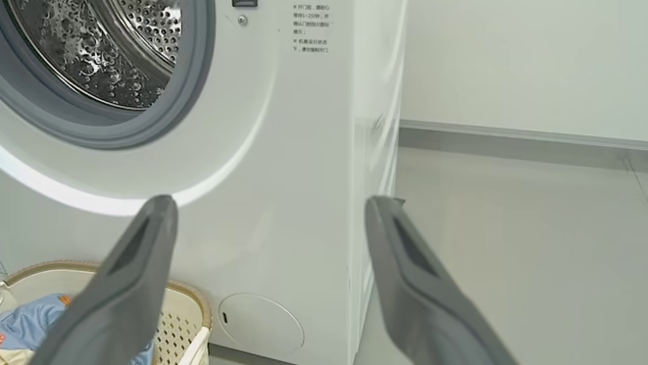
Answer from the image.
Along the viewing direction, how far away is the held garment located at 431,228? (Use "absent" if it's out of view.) absent
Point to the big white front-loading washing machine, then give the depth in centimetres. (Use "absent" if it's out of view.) 311,109, 41.5 cm
